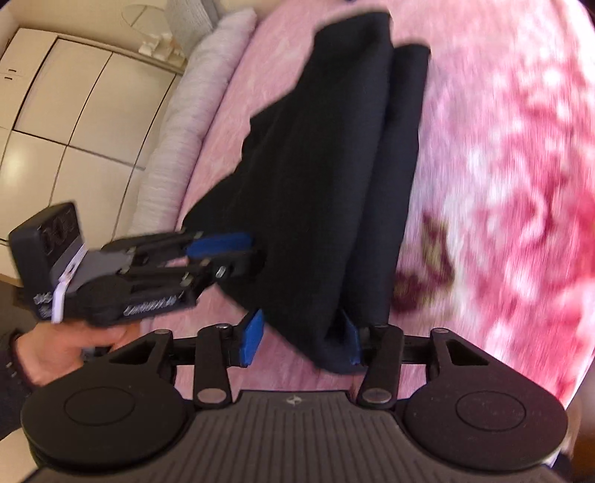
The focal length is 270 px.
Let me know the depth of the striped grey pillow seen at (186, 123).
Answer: 30.9 inches.
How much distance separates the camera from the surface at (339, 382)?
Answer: 7.0 inches.
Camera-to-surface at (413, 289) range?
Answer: 6.0 inches.
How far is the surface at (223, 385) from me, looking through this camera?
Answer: 2.4 inches.
